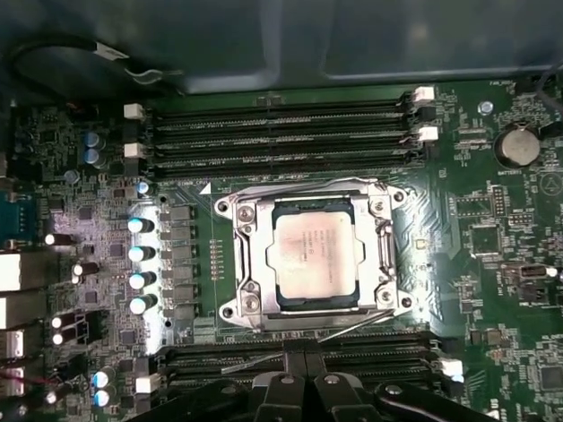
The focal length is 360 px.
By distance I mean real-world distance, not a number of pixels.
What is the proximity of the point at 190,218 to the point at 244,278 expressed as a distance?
42 mm

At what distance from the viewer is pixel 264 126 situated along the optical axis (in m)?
0.19

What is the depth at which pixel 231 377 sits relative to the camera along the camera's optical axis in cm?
18.1

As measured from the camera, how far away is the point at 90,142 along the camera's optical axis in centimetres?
18.5

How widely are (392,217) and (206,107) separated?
11.7 cm

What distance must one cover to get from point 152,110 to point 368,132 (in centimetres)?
11.6

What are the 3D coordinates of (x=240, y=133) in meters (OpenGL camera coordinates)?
(-0.022, 0.041, -0.191)

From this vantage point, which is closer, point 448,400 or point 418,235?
point 448,400

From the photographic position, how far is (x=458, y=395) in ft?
0.54

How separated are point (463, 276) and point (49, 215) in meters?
0.22

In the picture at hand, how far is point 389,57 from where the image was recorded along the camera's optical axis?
0.566 ft

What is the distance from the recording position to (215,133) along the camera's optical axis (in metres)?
0.19

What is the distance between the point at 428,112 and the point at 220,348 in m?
0.16

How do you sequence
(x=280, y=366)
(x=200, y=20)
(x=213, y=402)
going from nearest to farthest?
(x=213, y=402)
(x=200, y=20)
(x=280, y=366)

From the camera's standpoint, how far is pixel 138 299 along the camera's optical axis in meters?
0.18

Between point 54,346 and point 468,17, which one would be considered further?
point 54,346

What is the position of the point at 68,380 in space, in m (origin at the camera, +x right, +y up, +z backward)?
(-0.103, -0.082, -0.170)

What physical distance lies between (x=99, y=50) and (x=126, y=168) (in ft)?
0.18

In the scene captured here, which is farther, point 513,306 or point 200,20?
point 513,306

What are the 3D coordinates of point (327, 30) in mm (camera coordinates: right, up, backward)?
(19, 75, -148)

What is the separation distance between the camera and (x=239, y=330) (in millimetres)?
185

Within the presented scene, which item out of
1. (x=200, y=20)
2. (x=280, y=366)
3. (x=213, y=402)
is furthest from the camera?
(x=280, y=366)

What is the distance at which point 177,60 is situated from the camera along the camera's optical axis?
0.17 metres
